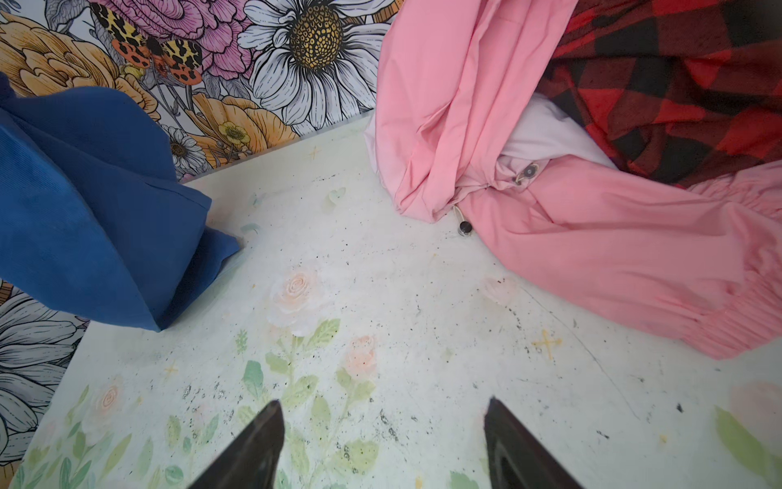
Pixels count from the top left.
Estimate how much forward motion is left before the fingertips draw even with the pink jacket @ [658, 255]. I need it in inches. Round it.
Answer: 5 in
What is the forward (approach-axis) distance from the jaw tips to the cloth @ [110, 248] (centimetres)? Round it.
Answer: 22 cm
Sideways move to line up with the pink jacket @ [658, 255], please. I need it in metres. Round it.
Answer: Right by 0.21 m
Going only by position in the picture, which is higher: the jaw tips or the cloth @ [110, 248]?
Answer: The cloth @ [110, 248]
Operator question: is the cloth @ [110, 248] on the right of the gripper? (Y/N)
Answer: N
